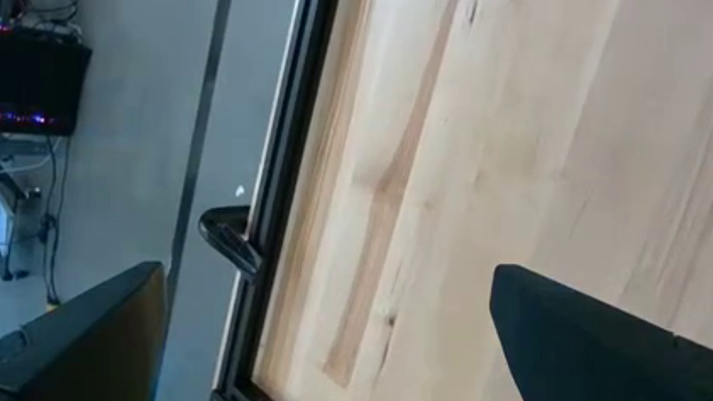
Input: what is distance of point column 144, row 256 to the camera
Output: From the lens, point column 144, row 256 is about 7.2 feet away.
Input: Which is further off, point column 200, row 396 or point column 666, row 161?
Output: Checking point column 200, row 396 against point column 666, row 161, the farther from the camera turns out to be point column 200, row 396.
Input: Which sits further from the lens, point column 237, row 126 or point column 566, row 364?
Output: Between point column 566, row 364 and point column 237, row 126, the object deeper in the scene is point column 237, row 126.
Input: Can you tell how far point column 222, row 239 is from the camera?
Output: The distance from the camera to point column 222, row 239 is 1.4 feet.
